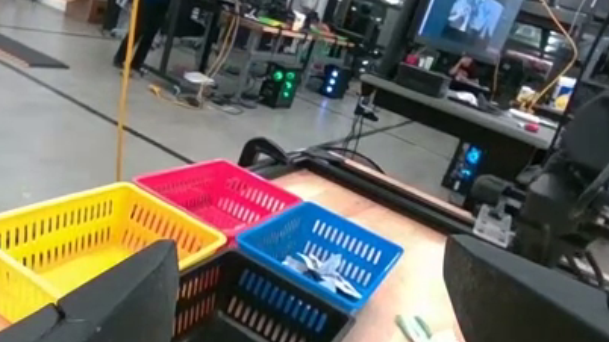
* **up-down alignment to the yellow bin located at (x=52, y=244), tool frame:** down by 4.8 inches
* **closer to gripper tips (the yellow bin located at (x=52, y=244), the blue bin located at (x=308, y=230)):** yellow bin
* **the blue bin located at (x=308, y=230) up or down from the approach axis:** down
